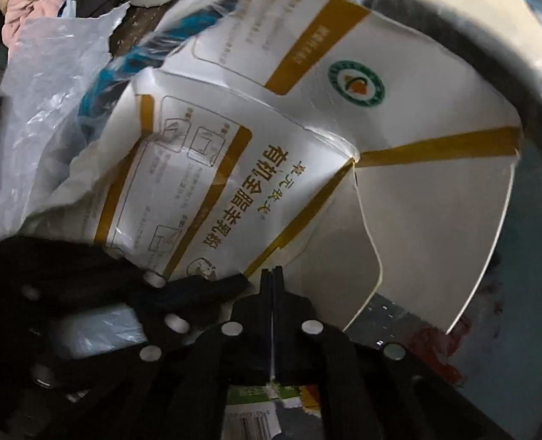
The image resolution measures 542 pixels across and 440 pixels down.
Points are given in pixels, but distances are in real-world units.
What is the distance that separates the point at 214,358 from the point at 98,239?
0.085 m

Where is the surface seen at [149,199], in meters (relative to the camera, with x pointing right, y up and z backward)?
(-0.056, 0.009, -0.110)

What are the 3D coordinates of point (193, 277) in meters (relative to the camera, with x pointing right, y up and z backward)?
(-0.036, -0.027, -0.114)

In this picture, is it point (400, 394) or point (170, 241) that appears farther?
point (170, 241)

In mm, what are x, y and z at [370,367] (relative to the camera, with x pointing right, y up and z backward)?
(30, -45, -65)

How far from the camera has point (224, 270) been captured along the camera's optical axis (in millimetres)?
123

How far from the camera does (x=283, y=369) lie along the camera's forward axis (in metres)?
0.066

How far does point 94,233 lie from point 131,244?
20 mm

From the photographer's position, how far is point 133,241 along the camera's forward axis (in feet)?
0.367

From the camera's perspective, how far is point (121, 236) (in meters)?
0.110

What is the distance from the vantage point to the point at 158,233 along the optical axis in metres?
0.114

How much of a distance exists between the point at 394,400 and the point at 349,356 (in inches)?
0.77

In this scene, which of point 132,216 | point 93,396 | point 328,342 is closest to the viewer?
point 93,396

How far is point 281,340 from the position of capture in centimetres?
7.7

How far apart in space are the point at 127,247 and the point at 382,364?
4.62 inches

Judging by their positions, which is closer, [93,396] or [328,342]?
[93,396]

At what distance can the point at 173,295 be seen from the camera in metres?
0.101

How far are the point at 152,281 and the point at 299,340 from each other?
68mm

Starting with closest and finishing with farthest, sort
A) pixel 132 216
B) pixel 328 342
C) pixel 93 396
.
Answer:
pixel 93 396, pixel 328 342, pixel 132 216

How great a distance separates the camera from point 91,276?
0.086m

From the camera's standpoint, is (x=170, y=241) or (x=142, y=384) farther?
(x=170, y=241)

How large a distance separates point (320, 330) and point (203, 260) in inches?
2.68

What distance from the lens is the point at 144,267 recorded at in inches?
4.34
